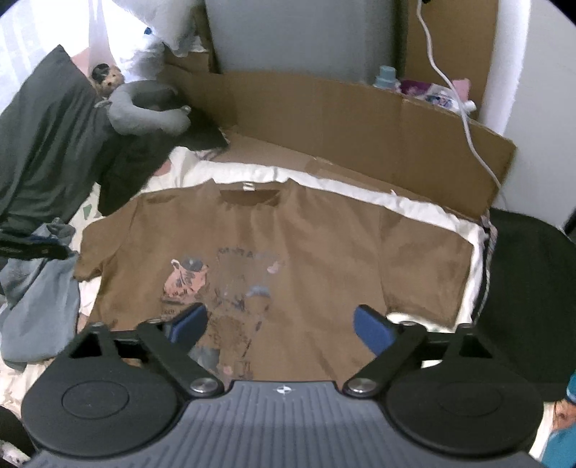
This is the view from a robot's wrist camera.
* **farthest of the surface at (x=229, y=172) and the surface at (x=359, y=293):** the surface at (x=229, y=172)
* **farthest of the surface at (x=202, y=266) and the surface at (x=245, y=117):** the surface at (x=245, y=117)
* **distance between the surface at (x=153, y=257) and the surface at (x=245, y=117):** 19.6 inches
* **the surface at (x=428, y=202) depth (from camera):** 20.8 inches
